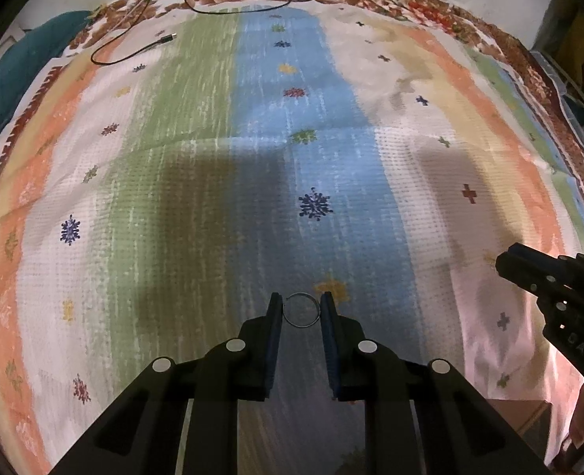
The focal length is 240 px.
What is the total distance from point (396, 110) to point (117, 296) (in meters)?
0.278

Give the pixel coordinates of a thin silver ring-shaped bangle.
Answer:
(305,326)

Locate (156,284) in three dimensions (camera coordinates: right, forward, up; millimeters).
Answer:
(-83, 129, -28)

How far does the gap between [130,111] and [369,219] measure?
0.246m

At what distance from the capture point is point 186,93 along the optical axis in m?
0.191

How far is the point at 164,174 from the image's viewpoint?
0.156m

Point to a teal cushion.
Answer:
[4, 84]

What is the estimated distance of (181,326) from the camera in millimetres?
123

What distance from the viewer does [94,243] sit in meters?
0.130

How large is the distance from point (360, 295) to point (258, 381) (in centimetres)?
9.4

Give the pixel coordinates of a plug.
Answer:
(166, 39)

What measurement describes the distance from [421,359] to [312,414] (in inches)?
3.05

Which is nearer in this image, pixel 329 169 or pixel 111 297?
pixel 111 297

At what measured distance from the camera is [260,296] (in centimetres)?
13.6

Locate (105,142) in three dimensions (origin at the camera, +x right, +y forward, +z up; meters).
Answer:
(-0.177, 0.166, 0.091)

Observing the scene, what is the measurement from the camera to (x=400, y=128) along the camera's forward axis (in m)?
0.189

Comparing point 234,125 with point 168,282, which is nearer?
point 168,282

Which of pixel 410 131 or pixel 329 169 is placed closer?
pixel 329 169

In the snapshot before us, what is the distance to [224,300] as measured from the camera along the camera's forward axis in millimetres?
132

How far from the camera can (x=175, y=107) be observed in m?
0.184

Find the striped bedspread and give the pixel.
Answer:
(202, 202)
